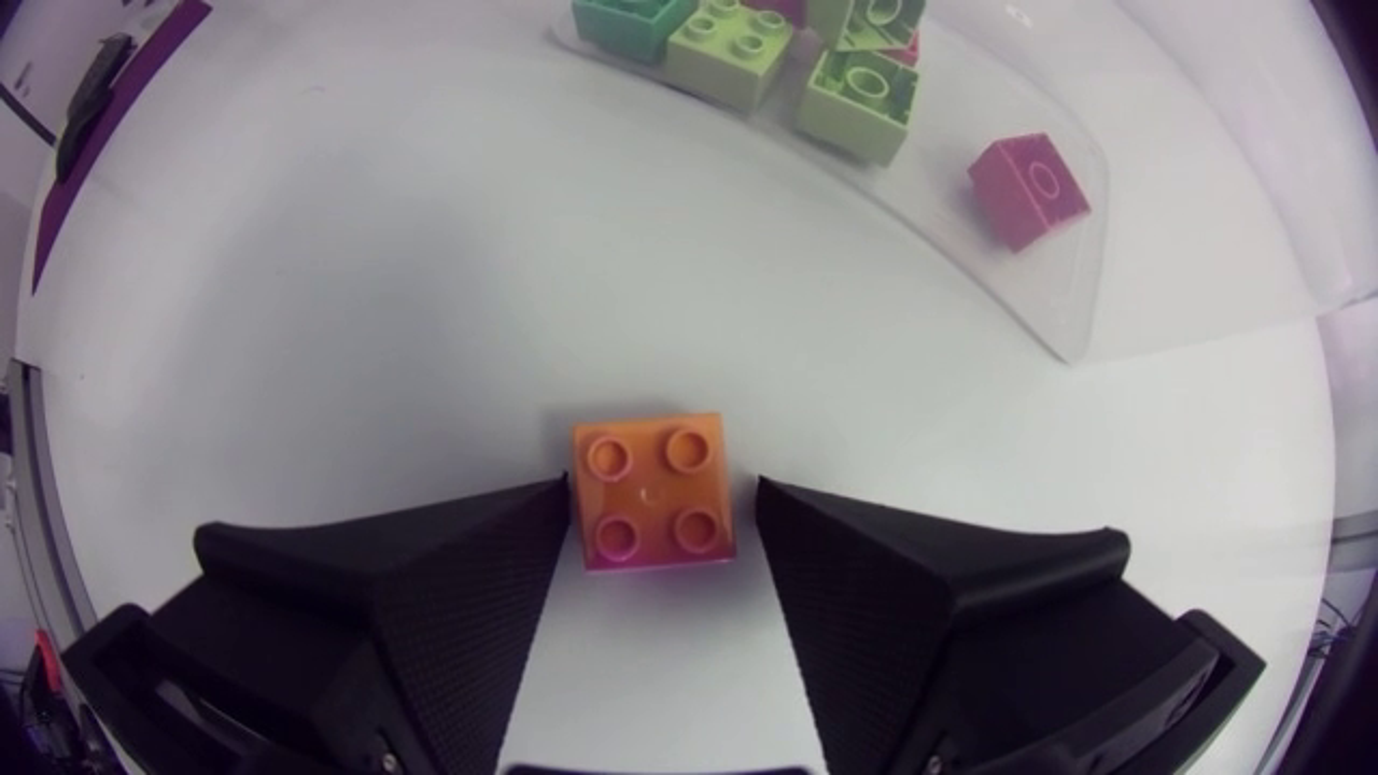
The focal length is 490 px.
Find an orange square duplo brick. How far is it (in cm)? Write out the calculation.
Pixel: (653, 496)
Opposite edges: (573, 500), (729, 485)
Size in the image = sqrt((729 - 573)^2 + (500 - 485)^2) = 157 px
Actual size ≈ 3.2 cm
Distance from the camera = focal length * actual size / size in the image = 490 * 3.2 / 157 = 10.0 cm
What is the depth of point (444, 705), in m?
0.056
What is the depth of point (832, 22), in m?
0.112
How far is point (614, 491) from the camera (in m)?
0.097
